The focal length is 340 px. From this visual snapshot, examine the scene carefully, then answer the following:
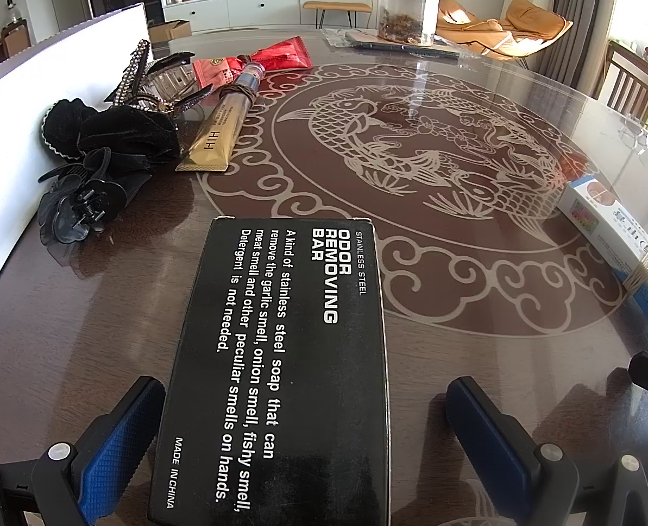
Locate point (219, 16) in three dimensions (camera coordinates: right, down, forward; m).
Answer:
(-0.814, -2.077, 2.121)

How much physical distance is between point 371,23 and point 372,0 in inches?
7.86

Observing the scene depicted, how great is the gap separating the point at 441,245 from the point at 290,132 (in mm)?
129

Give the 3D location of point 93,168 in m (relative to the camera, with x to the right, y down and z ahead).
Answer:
(-0.125, -0.055, 0.147)

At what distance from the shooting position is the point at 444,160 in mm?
206

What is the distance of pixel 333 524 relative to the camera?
0.198 ft

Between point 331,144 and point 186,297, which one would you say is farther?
point 331,144

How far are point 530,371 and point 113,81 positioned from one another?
370 millimetres

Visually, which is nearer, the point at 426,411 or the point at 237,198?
the point at 426,411

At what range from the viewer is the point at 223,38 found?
1.386 feet

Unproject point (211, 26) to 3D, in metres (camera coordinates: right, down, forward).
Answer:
(-0.905, -2.029, 2.191)

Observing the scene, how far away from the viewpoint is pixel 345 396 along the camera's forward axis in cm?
8.5

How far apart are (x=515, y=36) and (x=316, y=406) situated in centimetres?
212.2

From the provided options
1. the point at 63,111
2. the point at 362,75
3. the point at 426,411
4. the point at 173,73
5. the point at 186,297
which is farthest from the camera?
the point at 362,75

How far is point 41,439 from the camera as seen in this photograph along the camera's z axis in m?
0.085

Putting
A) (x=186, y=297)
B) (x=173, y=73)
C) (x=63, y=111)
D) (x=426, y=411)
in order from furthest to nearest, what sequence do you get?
(x=173, y=73) > (x=63, y=111) > (x=186, y=297) > (x=426, y=411)

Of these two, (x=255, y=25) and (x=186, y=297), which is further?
(x=255, y=25)

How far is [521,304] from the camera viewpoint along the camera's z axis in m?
0.138

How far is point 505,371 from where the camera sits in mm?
117

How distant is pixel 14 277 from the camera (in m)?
0.135

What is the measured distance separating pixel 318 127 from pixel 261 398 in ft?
0.635

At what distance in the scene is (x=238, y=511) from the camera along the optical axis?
61 mm

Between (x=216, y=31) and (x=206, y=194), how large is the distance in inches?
115.43
